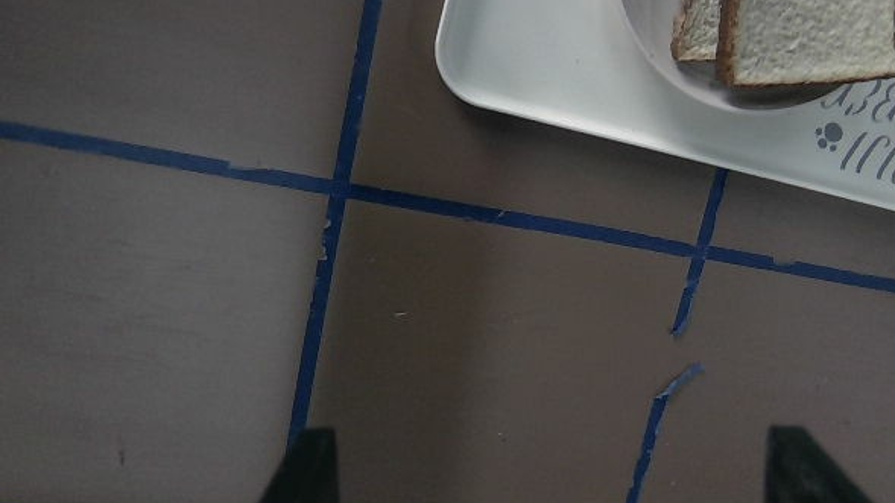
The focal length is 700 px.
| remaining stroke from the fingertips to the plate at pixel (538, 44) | 27.9 centimeters |
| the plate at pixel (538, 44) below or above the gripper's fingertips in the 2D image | above |
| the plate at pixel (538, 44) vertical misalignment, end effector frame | up: 11.6 centimeters |
